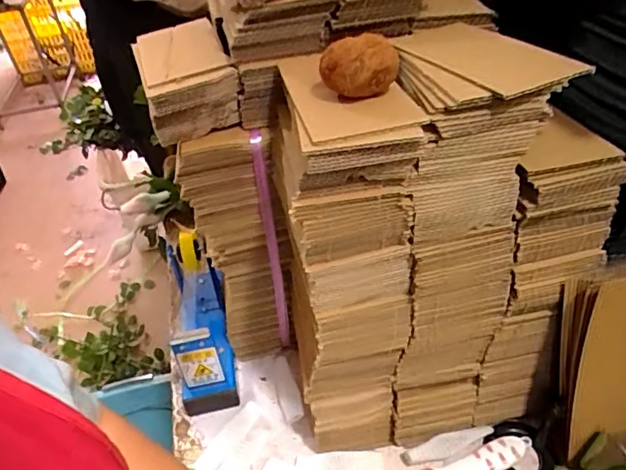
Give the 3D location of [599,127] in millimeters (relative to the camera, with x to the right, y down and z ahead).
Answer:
(244, -92, 432)

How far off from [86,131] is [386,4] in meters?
2.21

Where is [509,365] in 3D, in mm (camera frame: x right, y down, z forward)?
(185, 123, 477)

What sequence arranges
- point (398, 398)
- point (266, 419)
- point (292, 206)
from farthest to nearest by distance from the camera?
point (266, 419), point (398, 398), point (292, 206)

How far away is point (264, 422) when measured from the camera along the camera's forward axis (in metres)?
0.56

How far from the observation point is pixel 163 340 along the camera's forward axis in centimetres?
184.0

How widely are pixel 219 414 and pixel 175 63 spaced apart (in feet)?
1.24

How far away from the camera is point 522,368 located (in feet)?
1.58

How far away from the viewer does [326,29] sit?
41.7 cm

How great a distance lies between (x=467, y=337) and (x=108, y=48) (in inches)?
45.03

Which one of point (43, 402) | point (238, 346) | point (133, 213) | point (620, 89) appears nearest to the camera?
point (43, 402)

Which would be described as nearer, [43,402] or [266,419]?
[43,402]

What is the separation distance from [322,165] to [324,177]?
0.045 feet

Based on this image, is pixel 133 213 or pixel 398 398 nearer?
pixel 398 398

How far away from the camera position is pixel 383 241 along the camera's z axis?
37.3 centimetres

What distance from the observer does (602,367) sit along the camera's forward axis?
1.452 ft

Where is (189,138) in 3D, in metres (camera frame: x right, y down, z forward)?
(-0.113, -0.088, 0.461)

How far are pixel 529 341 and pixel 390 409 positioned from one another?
14.6cm

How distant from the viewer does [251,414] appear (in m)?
0.54

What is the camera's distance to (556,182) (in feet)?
1.22

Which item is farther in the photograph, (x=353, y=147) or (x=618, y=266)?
(x=618, y=266)

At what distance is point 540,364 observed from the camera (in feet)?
1.59

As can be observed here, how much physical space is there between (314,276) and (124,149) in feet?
7.29
